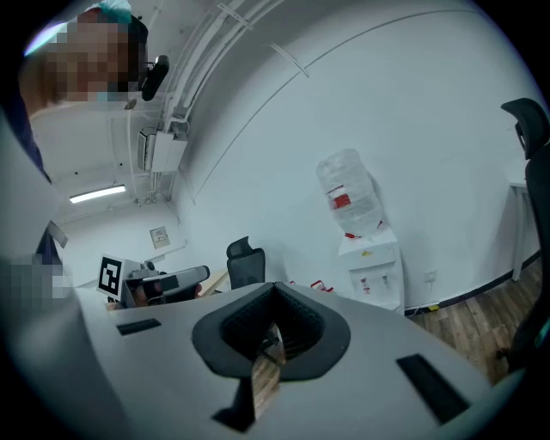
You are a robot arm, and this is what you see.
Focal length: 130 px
**How much distance separates the camera from the dispenser? Don't use digits.**
fifty-two centimetres

